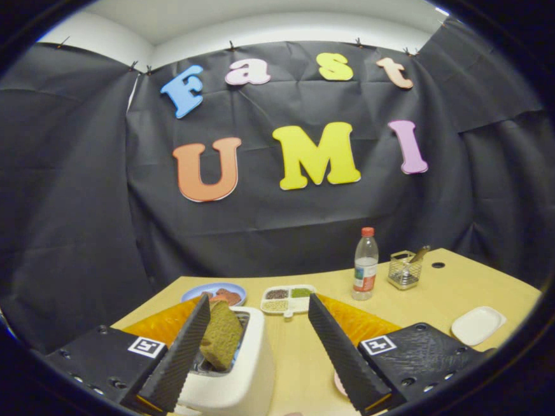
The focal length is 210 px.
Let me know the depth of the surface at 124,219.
roughly 715 millimetres
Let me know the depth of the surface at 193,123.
roughly 848 millimetres
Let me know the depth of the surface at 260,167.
roughly 866 millimetres
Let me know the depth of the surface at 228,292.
roughly 597 millimetres
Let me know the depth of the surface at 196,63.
roughly 809 millimetres
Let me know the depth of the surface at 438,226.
roughly 850 millimetres
